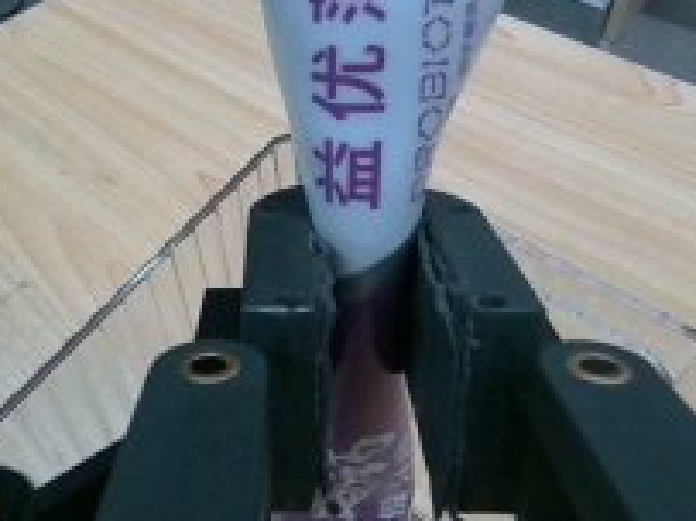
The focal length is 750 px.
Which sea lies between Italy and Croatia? The Adriatic Sea lies between Italy and Croatia.
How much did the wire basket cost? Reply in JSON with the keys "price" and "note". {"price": null, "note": "The photo doesn't show what the basket cost, so I can't tell."}
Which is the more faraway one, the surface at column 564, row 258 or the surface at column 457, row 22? the surface at column 564, row 258
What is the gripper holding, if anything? a white and purple tube
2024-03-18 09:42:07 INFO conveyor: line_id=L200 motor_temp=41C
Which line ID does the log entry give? L200
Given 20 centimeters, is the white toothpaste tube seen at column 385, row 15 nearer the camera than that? yes
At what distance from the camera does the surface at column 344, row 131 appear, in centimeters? 8.0 centimeters
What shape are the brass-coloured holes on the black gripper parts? round
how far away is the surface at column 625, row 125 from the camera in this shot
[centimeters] 32.9 centimeters
